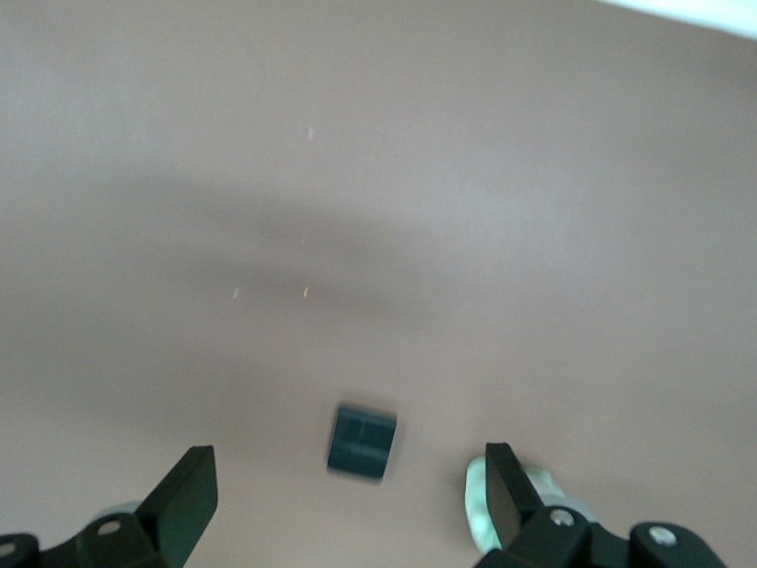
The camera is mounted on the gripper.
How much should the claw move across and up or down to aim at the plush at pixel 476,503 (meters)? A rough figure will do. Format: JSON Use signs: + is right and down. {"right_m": 0.12, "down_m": 0.21}
